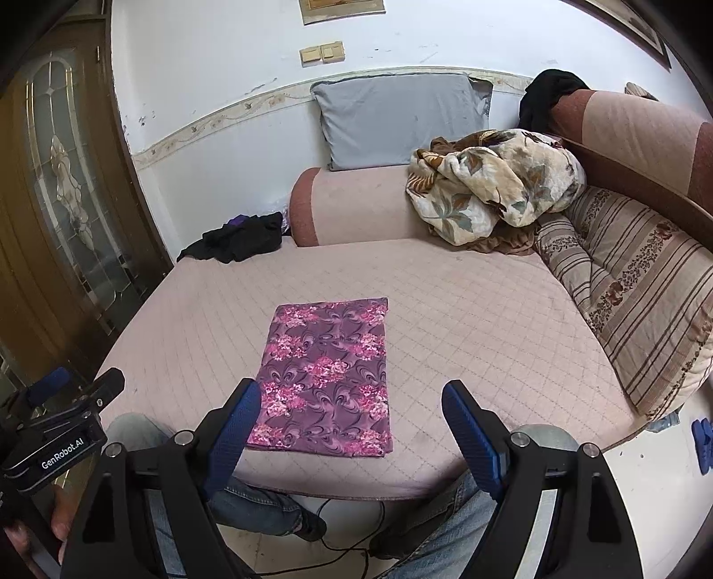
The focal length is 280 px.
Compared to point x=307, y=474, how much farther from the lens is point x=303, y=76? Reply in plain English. Just about 17 inches.
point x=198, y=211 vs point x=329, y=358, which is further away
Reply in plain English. That would be point x=198, y=211.
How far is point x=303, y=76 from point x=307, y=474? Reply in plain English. Around 46 inches, point to point.
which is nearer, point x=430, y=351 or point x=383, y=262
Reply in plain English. Point x=430, y=351 is closer.
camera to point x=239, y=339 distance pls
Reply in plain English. I'd estimate 21 inches.
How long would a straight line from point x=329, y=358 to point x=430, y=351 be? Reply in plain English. It's about 7 inches.
